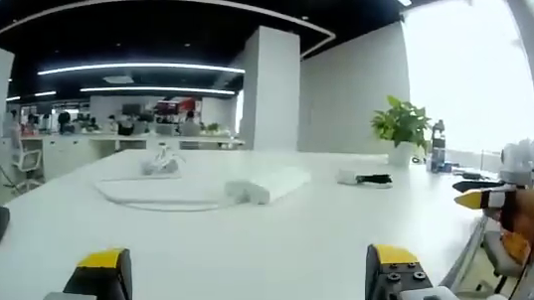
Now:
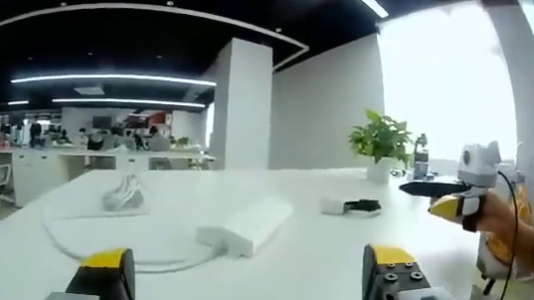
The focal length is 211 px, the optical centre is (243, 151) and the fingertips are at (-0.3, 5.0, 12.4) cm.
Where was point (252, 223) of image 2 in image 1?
[272, 181]
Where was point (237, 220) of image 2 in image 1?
[260, 178]
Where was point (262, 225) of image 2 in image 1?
[281, 183]
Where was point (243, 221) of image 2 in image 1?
[264, 179]
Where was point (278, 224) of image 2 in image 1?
[297, 186]
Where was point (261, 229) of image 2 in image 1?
[280, 187]
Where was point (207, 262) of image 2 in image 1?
[231, 207]
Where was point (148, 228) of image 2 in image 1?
[181, 186]
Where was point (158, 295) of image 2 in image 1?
[184, 232]
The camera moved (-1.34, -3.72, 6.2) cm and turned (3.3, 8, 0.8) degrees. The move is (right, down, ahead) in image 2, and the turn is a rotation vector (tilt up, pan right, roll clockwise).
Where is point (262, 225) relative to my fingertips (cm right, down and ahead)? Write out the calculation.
In image 1: (281, 183)
Lens distortion: too large to triangulate
Depth ≈ 31.0 cm
Right of the camera ≈ 2.9 cm
Down from the camera ≈ 11.3 cm
Offset = (right, down, depth) − fingertips = (2.9, 11.3, 31.0) − (-0.3, 5.0, 12.4) = (3.2, 6.3, 18.6) cm
Between the fingers? no
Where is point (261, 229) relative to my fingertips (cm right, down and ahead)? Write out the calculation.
In image 1: (280, 187)
Lens distortion: too large to triangulate
Depth ≈ 30.1 cm
Right of the camera ≈ 2.7 cm
Down from the camera ≈ 11.8 cm
Offset = (right, down, depth) − fingertips = (2.7, 11.8, 30.1) − (-0.3, 5.0, 12.4) = (3.0, 6.8, 17.7) cm
Between the fingers? no
